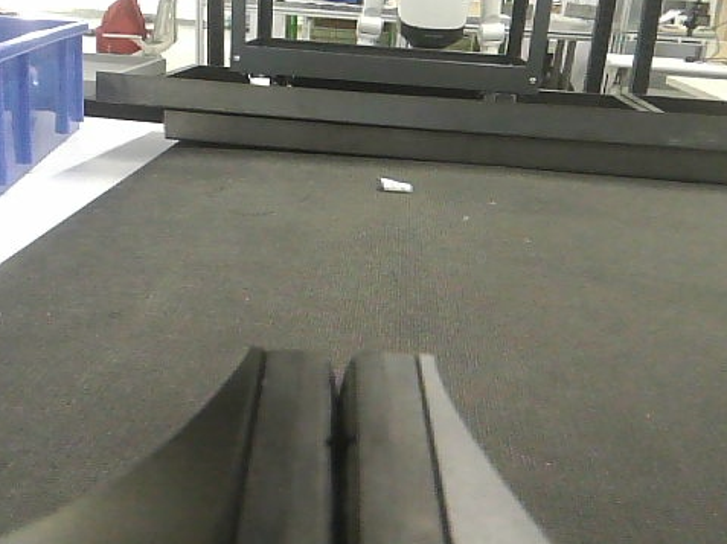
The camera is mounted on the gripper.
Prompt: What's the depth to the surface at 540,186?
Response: ~86.8 centimeters

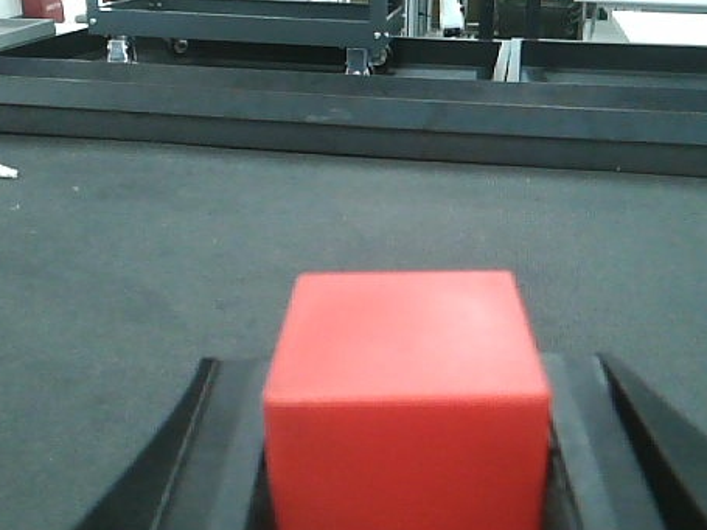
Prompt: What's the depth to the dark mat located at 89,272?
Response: ~70.1 centimeters

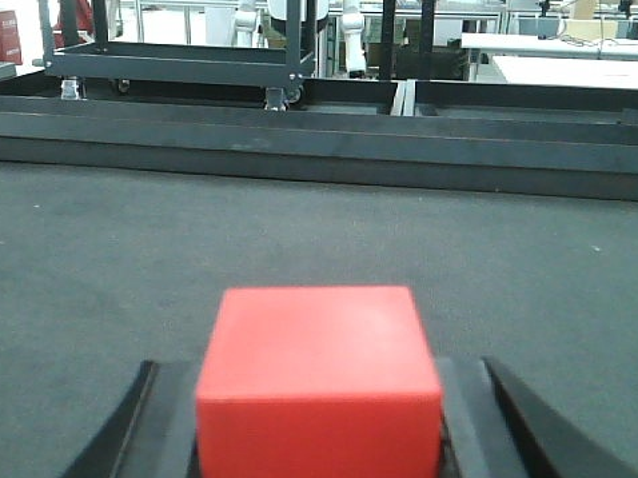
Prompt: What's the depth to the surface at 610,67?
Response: ~218.3 centimeters

